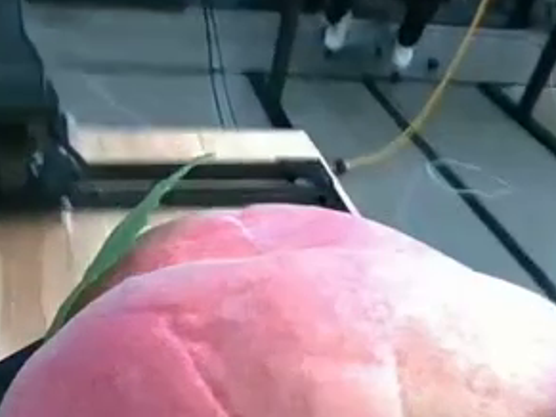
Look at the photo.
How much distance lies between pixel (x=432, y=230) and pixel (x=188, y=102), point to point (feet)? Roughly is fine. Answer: roughly 4 feet
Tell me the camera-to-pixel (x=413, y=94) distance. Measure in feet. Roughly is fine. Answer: roughly 11 feet
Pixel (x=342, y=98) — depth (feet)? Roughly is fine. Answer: roughly 10 feet
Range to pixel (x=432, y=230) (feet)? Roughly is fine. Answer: roughly 8 feet
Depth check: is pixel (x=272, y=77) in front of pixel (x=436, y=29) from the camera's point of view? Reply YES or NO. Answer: YES
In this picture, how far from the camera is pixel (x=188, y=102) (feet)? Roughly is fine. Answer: roughly 9 feet
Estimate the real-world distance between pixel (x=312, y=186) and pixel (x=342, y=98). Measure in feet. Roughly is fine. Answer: roughly 8 feet
